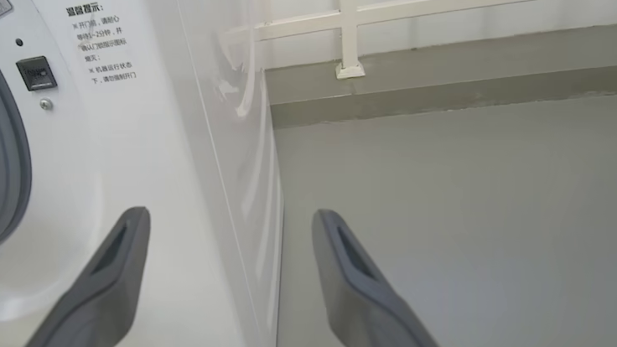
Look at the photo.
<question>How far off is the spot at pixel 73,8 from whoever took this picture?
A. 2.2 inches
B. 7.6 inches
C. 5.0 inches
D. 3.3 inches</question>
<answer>B.</answer>
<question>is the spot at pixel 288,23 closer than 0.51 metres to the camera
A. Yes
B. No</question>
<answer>B.</answer>
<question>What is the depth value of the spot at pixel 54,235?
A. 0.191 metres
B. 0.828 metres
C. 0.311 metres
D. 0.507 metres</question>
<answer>C.</answer>
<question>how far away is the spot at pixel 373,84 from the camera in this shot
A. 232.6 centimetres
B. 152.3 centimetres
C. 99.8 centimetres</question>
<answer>C.</answer>
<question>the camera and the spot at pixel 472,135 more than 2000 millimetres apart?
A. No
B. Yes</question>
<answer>A.</answer>
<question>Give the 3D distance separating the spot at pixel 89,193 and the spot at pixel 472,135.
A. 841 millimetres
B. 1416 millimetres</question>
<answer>A.</answer>
